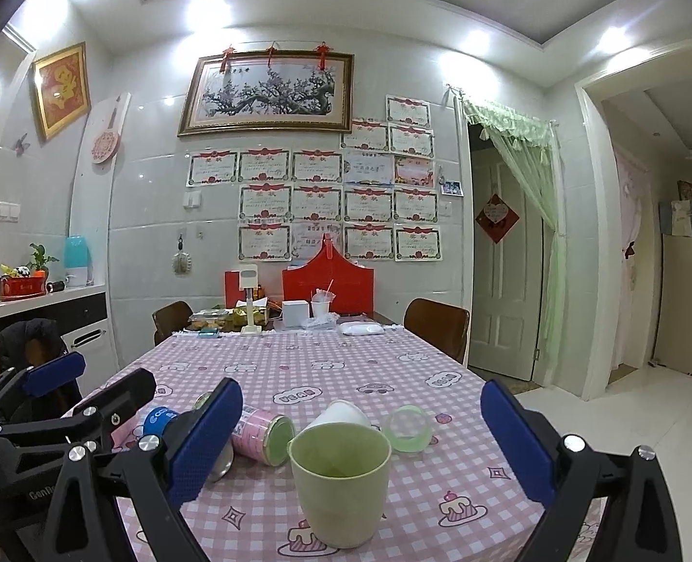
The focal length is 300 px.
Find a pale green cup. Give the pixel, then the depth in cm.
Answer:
(340, 483), 16.7 cm

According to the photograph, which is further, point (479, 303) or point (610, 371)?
point (479, 303)

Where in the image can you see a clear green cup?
(407, 428)

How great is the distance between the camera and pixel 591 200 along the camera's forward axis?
152.4cm

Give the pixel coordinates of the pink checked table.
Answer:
(313,362)

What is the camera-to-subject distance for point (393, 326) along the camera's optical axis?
1060mm

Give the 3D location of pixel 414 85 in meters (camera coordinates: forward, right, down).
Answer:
(1.542, 0.403, -1.218)

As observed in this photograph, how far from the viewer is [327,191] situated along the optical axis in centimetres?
150.8

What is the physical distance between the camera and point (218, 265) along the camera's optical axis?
143.8 centimetres

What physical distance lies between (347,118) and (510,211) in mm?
1513

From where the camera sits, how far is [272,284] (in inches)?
58.69

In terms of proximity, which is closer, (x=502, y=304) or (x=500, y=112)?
(x=500, y=112)

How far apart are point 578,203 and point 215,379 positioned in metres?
2.368

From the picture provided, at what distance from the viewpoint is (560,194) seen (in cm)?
175.5

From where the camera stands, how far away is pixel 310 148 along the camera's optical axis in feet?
4.843

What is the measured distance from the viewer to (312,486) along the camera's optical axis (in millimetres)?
175

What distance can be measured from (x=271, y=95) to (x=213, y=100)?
0.332 meters

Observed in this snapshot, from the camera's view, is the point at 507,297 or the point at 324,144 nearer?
the point at 324,144

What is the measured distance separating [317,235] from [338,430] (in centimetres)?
133.9

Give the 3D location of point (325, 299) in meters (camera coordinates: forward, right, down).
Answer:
(1.149, -0.077, 0.069)
